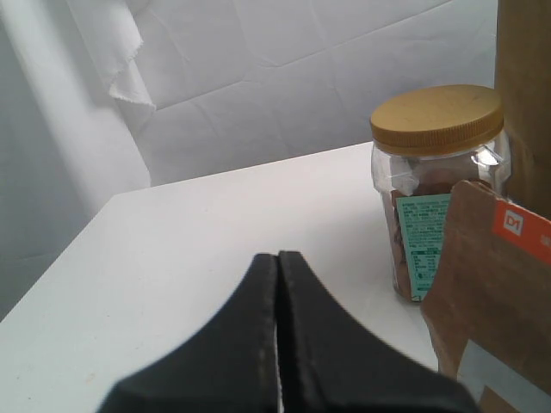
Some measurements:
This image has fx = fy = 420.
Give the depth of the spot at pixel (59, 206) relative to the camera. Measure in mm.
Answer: 814 mm.
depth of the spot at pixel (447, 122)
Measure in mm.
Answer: 259 mm.
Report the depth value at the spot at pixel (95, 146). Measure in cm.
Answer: 76.4 cm.
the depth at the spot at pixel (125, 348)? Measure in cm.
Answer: 41.0 cm.
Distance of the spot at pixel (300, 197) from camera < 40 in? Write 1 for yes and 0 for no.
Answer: 1
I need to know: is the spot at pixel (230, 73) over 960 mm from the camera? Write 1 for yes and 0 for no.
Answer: 0
